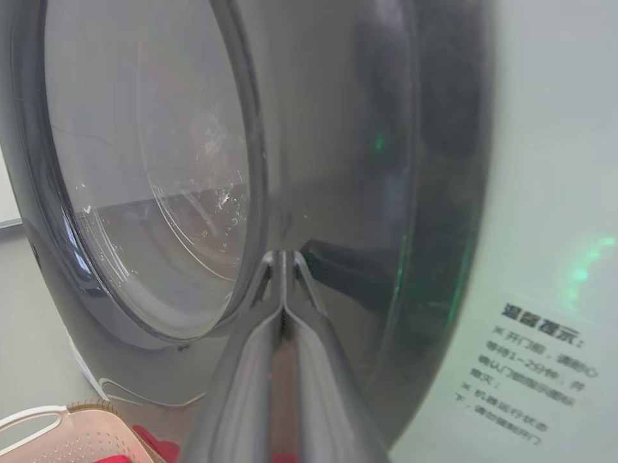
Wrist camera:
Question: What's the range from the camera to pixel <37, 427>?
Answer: 12.0in

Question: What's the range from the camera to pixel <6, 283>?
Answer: 29.0in

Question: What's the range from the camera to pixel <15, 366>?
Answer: 20.0in

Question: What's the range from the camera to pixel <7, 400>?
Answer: 17.5in

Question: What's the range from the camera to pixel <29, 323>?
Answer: 24.5in

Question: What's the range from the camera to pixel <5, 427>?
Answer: 10.9in

